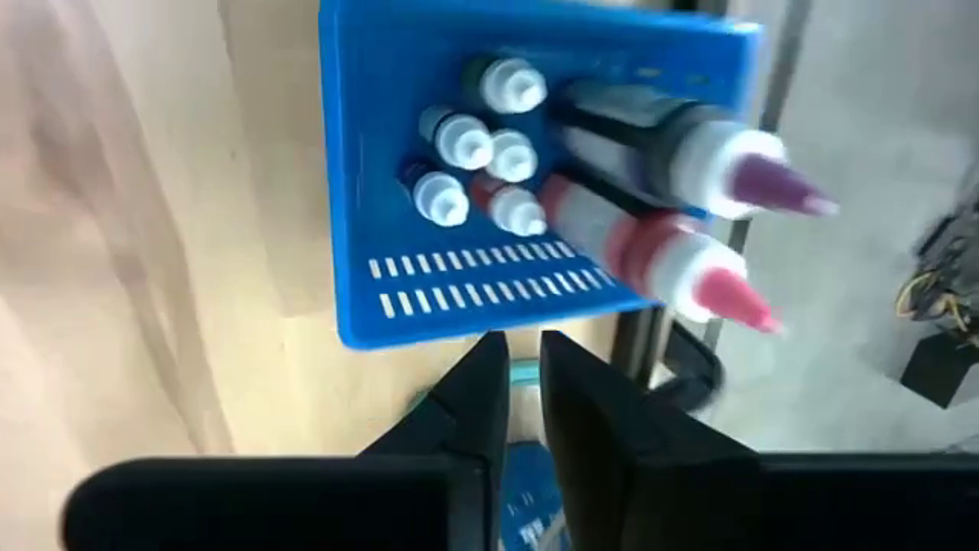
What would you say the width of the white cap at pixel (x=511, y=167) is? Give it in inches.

0.6 inches

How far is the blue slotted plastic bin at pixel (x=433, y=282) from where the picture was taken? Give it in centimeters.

20.6 centimeters

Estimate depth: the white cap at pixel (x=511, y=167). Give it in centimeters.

17.7 centimeters

